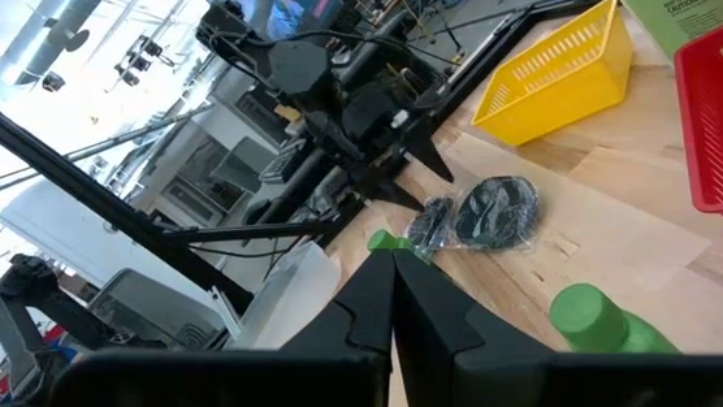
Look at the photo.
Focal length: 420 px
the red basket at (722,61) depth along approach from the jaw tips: 18.8 cm
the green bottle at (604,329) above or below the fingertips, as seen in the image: below
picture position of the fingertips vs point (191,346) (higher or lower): higher
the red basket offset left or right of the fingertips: right: 22.9 cm
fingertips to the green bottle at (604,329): right: 8.1 cm, down: 4.4 cm, forward: 2.9 cm
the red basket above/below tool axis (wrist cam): up: 4.1 cm
